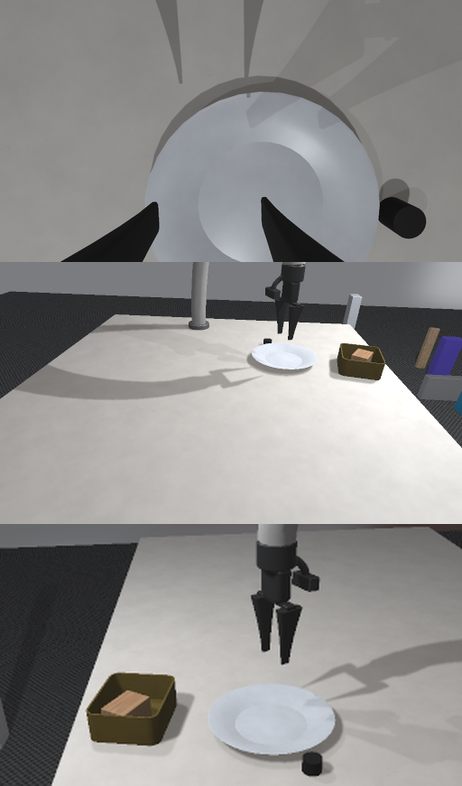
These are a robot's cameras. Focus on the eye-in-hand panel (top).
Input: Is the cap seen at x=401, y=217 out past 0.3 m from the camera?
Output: no
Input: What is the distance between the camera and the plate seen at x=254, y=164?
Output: About 22.3 cm from the camera.
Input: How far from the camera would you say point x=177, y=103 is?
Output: The camera is 22.1 cm from point x=177, y=103.
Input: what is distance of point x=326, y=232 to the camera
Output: It's 22.6 cm away.
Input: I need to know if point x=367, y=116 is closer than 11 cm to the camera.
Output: no
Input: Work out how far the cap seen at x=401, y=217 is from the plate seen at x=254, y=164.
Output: About 14.5 cm, straight-line.
